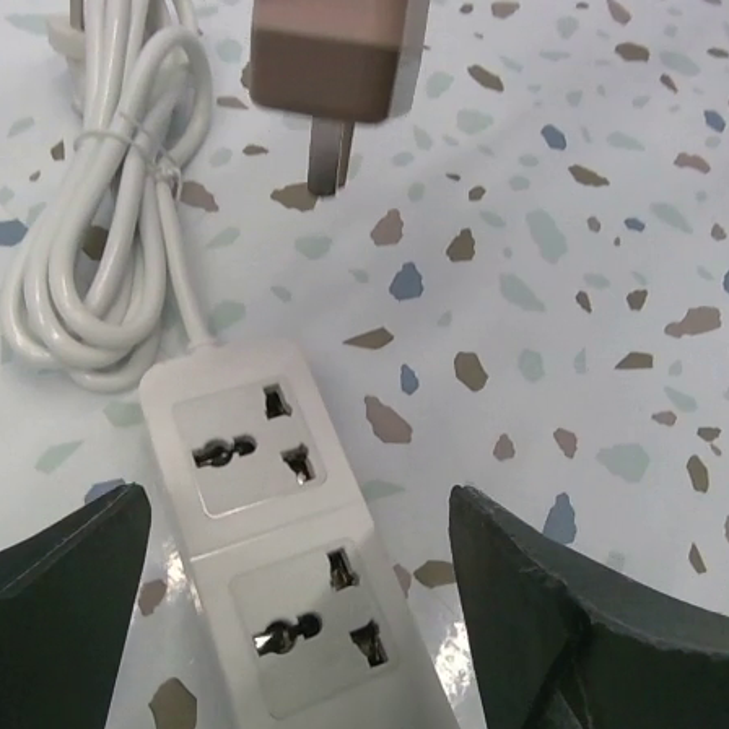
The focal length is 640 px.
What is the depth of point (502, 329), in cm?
24.2
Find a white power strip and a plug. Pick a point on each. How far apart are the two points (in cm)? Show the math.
White power strip: pixel (334, 687), depth ~ 14.9 cm
Plug: pixel (331, 61), depth ~ 10.7 cm
Difference in the image plane ~ 12.6 cm
Depth difference = 14.9 - 10.7 = 4.2 cm
Distance = sqrt(difference in the image plane**2 + depth difference**2) = sqrt(12.6**2 + 4.2**2) = 13.3 cm
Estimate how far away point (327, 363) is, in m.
0.222
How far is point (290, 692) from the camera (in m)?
0.147
